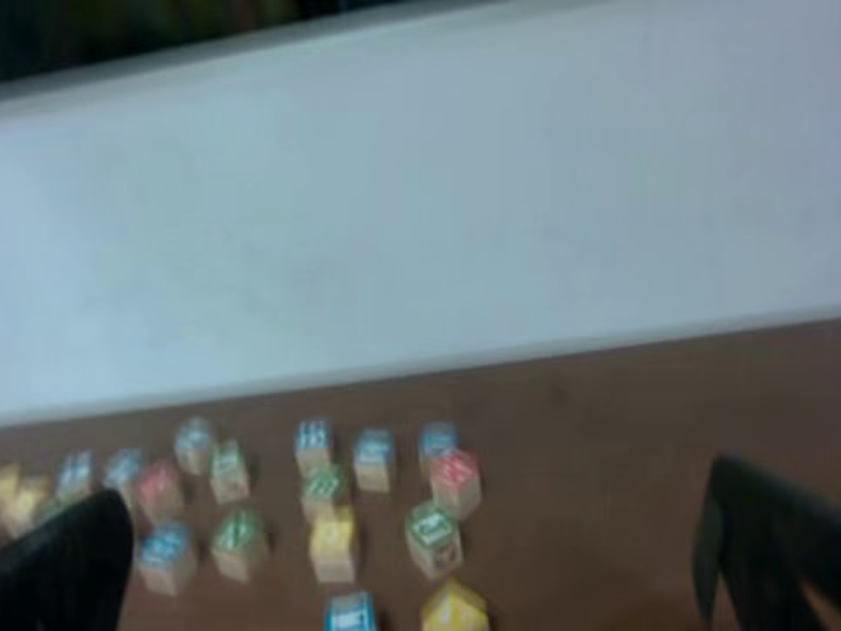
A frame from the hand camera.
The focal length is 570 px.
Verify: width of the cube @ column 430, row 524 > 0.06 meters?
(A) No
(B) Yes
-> A
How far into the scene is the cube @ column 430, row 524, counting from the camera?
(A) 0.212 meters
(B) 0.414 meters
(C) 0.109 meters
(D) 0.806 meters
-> B
